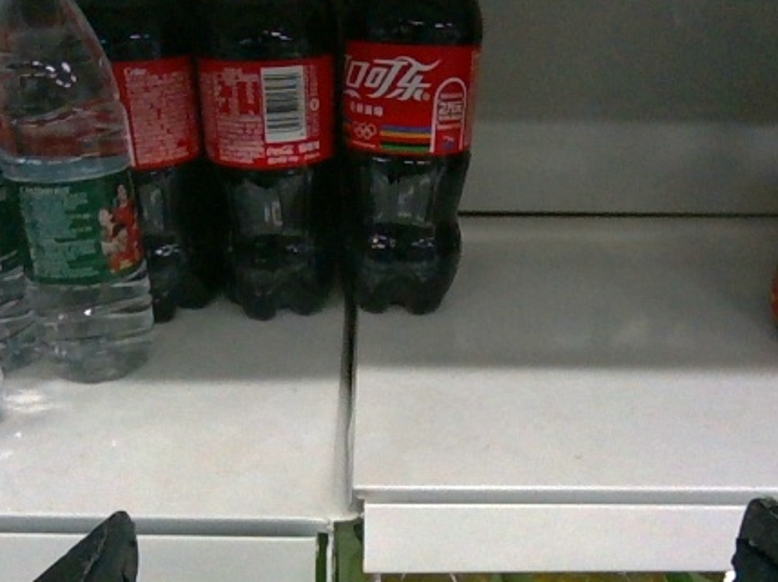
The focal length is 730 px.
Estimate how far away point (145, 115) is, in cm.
40.3
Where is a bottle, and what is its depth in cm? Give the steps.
Position in the image: (58, 116)
Opposite edges: (2, 159), (126, 141)
Size in the image = sqrt((126 - 2)^2 + (159 - 141)^2) = 125 px
Real size ≈ 5.9 cm
Distance = focal length * real size / size in the image = 730 * 5.9 / 125 = 34.5 cm
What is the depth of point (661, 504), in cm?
31.6
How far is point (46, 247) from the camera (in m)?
0.36
